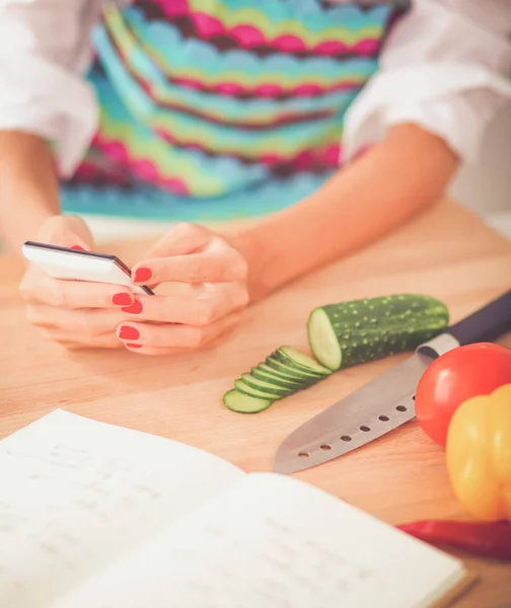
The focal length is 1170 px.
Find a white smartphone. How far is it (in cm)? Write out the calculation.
Pixel: (81, 266)
Edges: (21, 249), (153, 292)
Size in pixels = sqrt((153 - 21)^2 + (292 - 249)^2) = 139 px
Physical size: about 9.3 cm
Distance = focal length * physical size / size in pixels = 1170 * 9.3 / 139 = 78.3 cm
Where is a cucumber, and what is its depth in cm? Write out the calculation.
Pixel: (373, 327)
Edges: (309, 342), (448, 312)
Size in pixels = sqrt((448 - 309)^2 + (342 - 312)^2) = 142 px
Physical size: about 10.2 cm
Distance = focal length * physical size / size in pixels = 1170 * 10.2 / 142 = 84.0 cm
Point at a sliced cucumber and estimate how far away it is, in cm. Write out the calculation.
Pixel: (274, 380)
Edges: (224, 402), (314, 362)
Size in pixels = sqrt((314 - 224)^2 + (402 - 362)^2) = 98 px
Physical size: about 6.9 cm
Distance = focal length * physical size / size in pixels = 1170 * 6.9 / 98 = 82.4 cm
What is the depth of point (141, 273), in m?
0.803
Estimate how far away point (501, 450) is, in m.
0.670
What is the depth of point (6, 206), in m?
0.994
